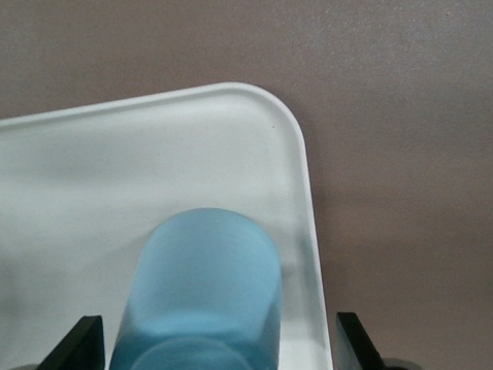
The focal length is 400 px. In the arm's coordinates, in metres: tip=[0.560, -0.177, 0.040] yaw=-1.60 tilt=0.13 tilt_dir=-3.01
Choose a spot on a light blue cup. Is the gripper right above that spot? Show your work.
Light blue cup: pixel (207, 322)
Where the gripper would land: (221, 322)
Gap right in the image ≈ -0.002 m
Gap up in the image ≈ 0.025 m
Image right, in the arm's axes = (cos(yaw), sin(yaw)) = (cos(-1.60), sin(-1.60)) = (-0.029, -1.000)
Image up, in the arm's axes = (-sin(yaw), cos(yaw)) = (1.000, -0.029)
Move = gap right · image right + gap up · image up = -0.002 · (-0.029, -1.000) + 0.025 · (1.000, -0.029) = (0.025, 0.001) m
Target = tip + move = (0.560, -0.177) + (0.025, 0.001) = (0.585, -0.176) m
Distance to move = √(0.025² + 0.001²) = 0.025 m
Lined up (within 0.02 m)? 0.025 ≥ 0.02, so no
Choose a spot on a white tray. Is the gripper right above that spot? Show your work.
White tray: pixel (68, 177)
Where the gripper would land: (221, 322)
Gap right in the image ≈ -0.076 m
Gap up in the image ≈ 0.053 m
Image right, in the arm's axes = (cos(yaw), sin(yaw)) = (cos(-1.60), sin(-1.60)) = (-0.029, -1.000)
Image up, in the arm's axes = (-sin(yaw), cos(yaw)) = (1.000, -0.029)
Move = gap right · image right + gap up · image up = -0.076 · (-0.029, -1.000) + 0.053 · (1.000, -0.029) = (0.055, 0.074) m
Target = tip + move = (0.560, -0.177) + (0.055, 0.074) = (0.615, -0.103) m
Distance to move = √(0.055² + 0.074²) = 0.092 m
Lined up (within 0.02 m)? 0.092 ≥ 0.02, so no
